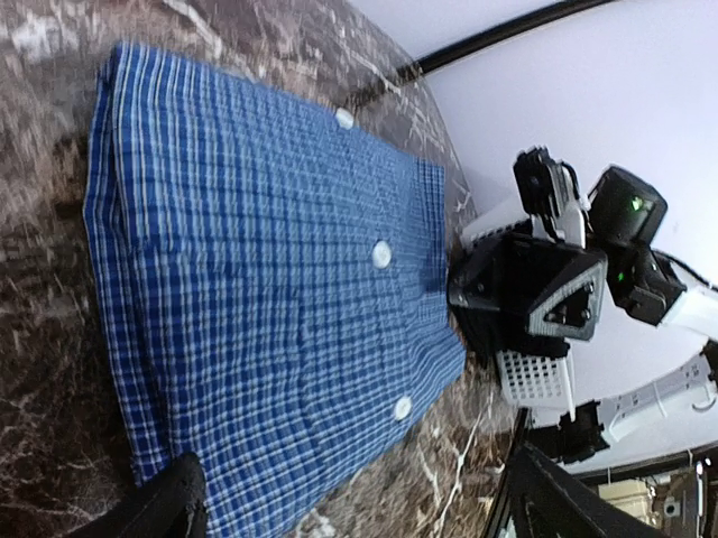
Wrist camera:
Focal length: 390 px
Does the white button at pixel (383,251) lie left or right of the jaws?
right
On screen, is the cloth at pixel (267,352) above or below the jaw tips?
above
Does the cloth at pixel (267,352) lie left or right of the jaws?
left
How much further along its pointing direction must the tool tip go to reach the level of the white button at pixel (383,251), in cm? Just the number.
13.3
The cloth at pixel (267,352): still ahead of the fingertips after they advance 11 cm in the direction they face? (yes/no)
no
